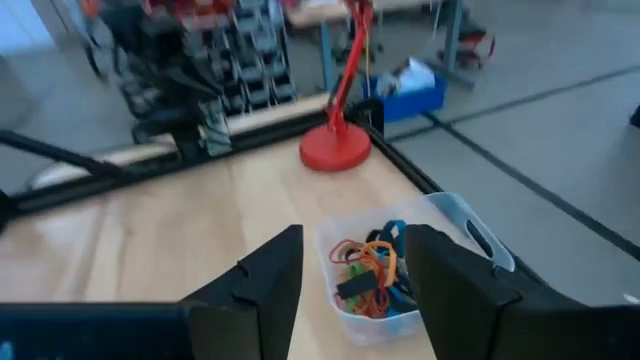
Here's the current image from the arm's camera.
**Question:** At what distance from the camera does the point at (311, 338) appear, in m? Digits only.
**Answer:** 0.37

**Question:** Tell me how far into the scene the point at (89, 238) sits, measured from the camera. Use m. Digits only.
**Answer:** 0.55

**Question:** How much further from the camera does the point at (288, 74) appear to be than the point at (306, 186), in m? Digits only.
**Answer:** 1.69

**Question:** Give the depth of the point at (101, 129) relative to the camera. Use m. Digits only.
**Answer:** 2.81

**Question:** Depth reading at the point at (618, 82), in m? Digits only.
**Answer:** 2.45

**Question:** Tell me how far into the scene the point at (324, 150) sits, measured from the camera. Use m. Digits only.
**Answer:** 0.64

**Question:** I want to know how far the point at (324, 150) is from the point at (89, 238). Use m. Digits only.
**Answer:** 0.44

